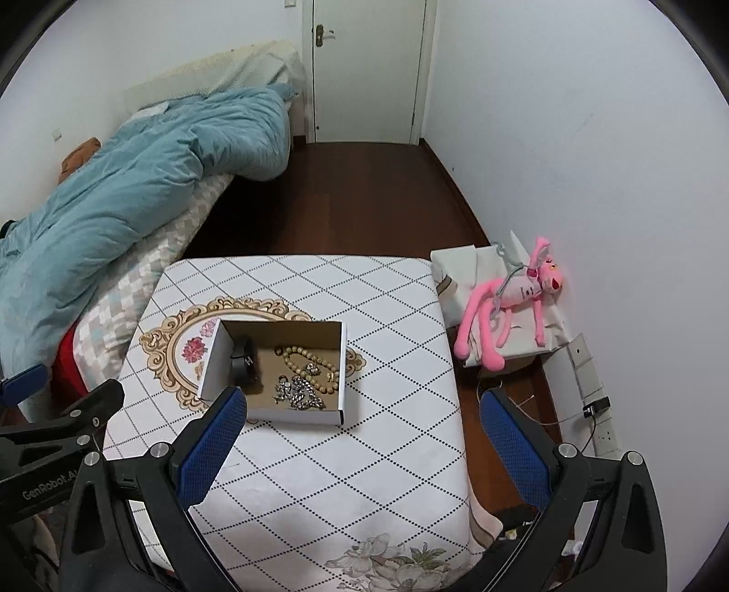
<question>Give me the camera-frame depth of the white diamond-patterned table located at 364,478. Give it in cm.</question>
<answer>roughly 30.7 centimeters</answer>
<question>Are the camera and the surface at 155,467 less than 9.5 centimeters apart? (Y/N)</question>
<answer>Y</answer>
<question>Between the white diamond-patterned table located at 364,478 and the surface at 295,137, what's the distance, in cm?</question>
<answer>roughly 236.8 centimeters</answer>
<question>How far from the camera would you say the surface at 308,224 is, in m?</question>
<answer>roughly 1.311 meters</answer>
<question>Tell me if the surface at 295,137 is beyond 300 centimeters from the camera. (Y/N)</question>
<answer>N</answer>
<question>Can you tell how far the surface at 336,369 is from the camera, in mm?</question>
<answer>roughly 389 millimeters</answer>
